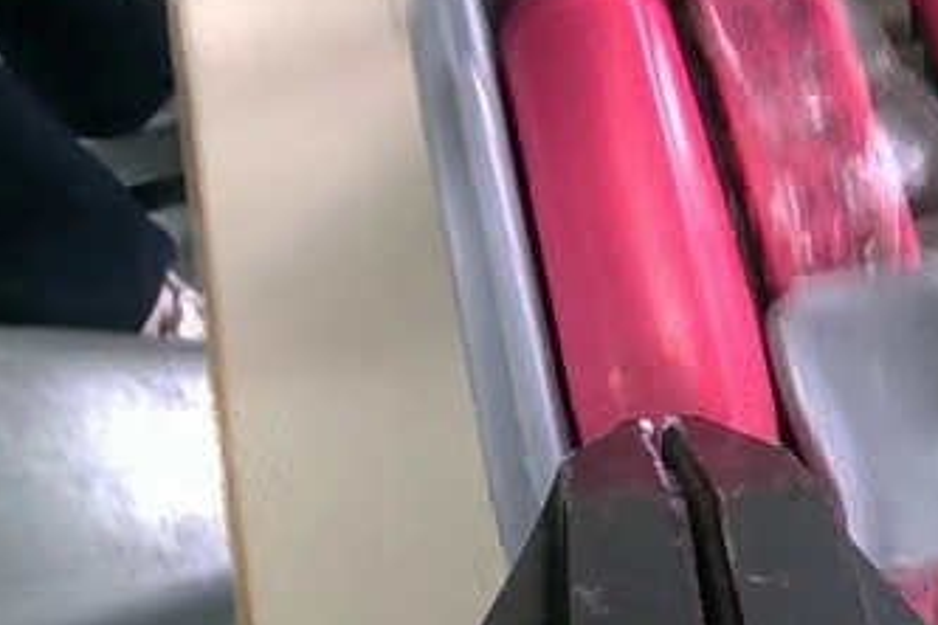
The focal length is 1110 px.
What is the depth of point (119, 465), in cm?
28.7
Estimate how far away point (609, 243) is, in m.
0.120
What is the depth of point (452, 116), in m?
0.132
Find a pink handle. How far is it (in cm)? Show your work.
Position in the image: (635, 198)
Edges: (534, 228), (724, 191)
Apparent span = √((724 − 534)² + (228 − 191)²) = 194 px
Physical span ≈ 2.2 cm
Distance from the camera = focal length × physical span / apparent span = 1110 × 2.2 / 194 = 12.6 cm
